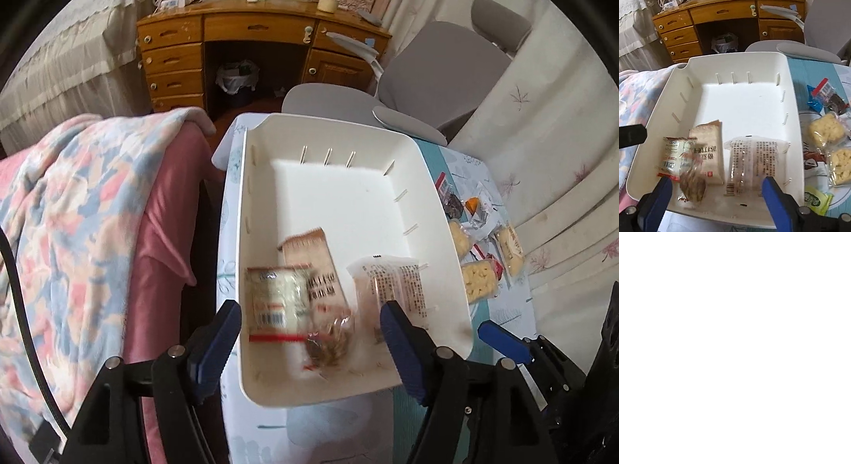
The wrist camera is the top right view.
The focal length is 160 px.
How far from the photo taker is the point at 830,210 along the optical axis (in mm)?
195

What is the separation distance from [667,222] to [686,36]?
1.300 metres

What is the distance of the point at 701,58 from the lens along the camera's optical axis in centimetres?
34.4

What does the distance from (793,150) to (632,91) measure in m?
0.770

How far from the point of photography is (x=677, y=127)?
32.8 centimetres

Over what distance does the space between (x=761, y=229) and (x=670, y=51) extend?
1.469m

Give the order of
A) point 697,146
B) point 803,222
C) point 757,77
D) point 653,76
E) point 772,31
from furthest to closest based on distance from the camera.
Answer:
point 772,31 > point 653,76 > point 757,77 > point 697,146 > point 803,222

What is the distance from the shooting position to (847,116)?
0.258 metres

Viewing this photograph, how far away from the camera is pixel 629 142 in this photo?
0.359 ft

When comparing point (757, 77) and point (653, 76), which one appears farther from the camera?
point (653, 76)

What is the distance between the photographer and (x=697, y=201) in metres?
0.221

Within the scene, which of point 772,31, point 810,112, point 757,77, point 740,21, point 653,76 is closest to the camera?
point 810,112

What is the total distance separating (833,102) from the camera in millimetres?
293

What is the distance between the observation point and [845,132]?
0.250 m

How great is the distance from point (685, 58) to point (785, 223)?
4.856 feet

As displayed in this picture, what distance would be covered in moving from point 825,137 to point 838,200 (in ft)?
0.385

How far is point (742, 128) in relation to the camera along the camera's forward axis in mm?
313

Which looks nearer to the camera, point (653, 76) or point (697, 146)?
point (697, 146)

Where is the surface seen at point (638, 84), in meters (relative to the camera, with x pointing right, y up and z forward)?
(-0.483, 0.179, 0.687)

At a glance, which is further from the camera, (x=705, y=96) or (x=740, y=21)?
(x=740, y=21)

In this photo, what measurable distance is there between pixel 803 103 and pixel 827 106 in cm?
5.9

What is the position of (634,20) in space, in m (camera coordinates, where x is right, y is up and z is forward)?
(-0.790, 0.849, 0.939)

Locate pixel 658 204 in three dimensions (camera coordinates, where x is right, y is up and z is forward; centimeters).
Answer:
(-4.6, -5.3, 7.5)
